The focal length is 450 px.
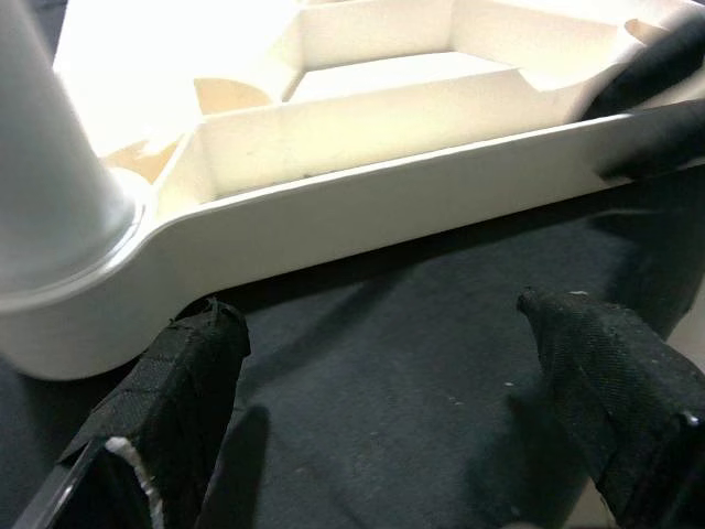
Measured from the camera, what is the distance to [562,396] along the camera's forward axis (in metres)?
0.085

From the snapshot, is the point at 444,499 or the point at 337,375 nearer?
the point at 444,499

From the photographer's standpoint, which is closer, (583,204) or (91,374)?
(91,374)

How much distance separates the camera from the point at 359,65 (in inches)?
11.01

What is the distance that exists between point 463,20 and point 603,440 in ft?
0.879

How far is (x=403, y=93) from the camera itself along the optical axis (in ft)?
0.568

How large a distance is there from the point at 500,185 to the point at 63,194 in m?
0.135

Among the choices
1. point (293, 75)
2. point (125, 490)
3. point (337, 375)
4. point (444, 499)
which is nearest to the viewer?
point (125, 490)

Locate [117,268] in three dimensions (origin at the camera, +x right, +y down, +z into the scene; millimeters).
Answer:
(-57, 2, 108)

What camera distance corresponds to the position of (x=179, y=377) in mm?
71

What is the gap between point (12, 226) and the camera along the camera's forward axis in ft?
0.308

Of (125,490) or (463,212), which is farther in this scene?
(463,212)

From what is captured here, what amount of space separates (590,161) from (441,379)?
0.359 ft

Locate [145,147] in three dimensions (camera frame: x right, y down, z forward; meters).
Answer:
(-0.072, -0.039, 0.153)

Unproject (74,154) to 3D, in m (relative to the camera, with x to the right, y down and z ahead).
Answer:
(-0.062, -0.024, 0.099)

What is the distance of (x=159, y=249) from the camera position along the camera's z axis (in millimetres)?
118

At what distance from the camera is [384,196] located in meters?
0.144

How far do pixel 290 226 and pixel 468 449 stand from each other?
0.081m

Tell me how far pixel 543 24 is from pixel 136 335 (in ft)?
0.823

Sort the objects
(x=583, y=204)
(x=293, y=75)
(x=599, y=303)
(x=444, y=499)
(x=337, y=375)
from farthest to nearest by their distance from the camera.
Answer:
(x=293, y=75)
(x=583, y=204)
(x=337, y=375)
(x=444, y=499)
(x=599, y=303)

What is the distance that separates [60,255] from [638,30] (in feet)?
0.941

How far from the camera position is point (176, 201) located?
0.138 metres

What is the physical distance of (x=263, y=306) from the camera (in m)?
0.147
